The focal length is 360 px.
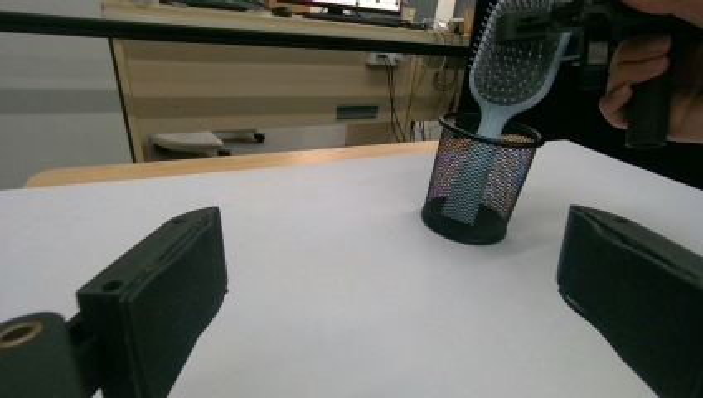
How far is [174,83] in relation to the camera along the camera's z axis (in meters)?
1.243

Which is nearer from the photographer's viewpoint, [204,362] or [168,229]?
[168,229]

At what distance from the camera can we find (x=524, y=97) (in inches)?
11.96

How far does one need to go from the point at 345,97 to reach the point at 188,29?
74.0 centimetres

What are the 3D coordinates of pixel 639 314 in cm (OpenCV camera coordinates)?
(5.6, 2.2, 7.0)

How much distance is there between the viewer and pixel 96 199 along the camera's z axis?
0.324 m

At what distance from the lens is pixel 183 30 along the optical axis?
0.926 meters

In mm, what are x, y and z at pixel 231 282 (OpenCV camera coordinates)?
(-83, 58, 248)

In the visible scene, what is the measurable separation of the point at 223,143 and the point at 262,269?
6.434ft

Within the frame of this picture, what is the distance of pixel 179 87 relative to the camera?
49.44 inches

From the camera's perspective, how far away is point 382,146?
1.965ft

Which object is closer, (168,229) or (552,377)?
(168,229)

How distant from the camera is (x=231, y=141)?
2.105 metres

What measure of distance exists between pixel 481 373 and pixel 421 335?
0.128 feet

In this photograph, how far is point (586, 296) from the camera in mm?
82

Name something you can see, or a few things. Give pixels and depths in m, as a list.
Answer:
- brush [513,63]: 0.306 m
- cup [479,178]: 0.297 m
- wooden desk [274,82]: 1.393 m

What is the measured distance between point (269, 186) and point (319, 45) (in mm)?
832
